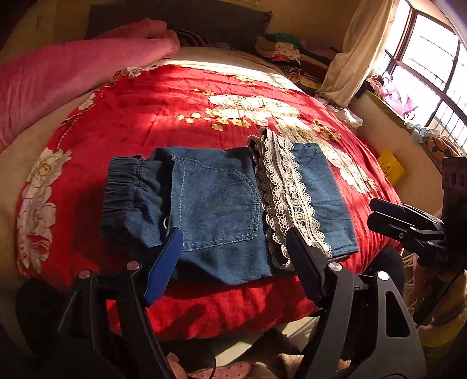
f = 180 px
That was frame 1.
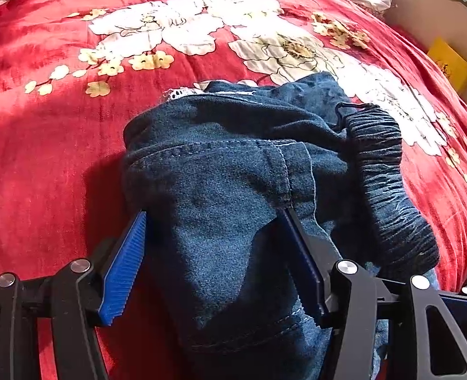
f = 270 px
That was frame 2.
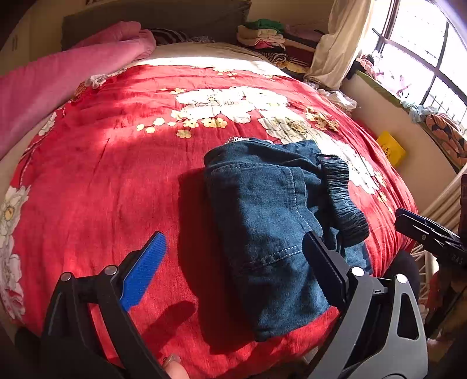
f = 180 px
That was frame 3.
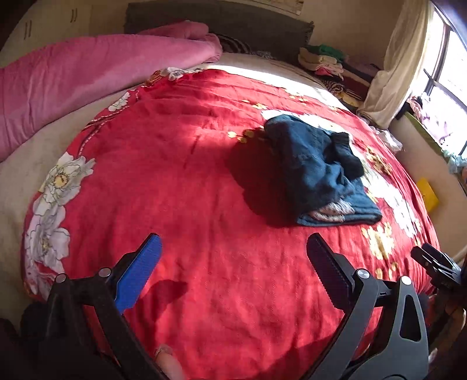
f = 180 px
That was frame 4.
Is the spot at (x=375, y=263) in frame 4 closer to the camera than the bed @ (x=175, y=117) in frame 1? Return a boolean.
true
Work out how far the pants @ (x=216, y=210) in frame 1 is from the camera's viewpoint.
7.6 inches
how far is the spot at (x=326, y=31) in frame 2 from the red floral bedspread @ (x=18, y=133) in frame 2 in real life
16.7 inches
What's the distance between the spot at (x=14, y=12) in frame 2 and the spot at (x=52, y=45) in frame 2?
9.6 inches
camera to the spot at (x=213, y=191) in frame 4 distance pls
8.3 inches
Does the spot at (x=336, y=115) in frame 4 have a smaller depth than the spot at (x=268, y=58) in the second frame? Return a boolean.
false
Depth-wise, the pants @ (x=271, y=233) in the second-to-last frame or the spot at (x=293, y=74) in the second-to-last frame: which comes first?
the pants @ (x=271, y=233) in the second-to-last frame
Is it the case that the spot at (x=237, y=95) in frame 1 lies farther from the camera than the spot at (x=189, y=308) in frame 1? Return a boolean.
true
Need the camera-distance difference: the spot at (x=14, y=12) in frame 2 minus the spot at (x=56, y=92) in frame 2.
3.1 inches
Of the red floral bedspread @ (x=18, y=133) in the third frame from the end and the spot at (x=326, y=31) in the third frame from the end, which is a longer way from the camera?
the spot at (x=326, y=31) in the third frame from the end
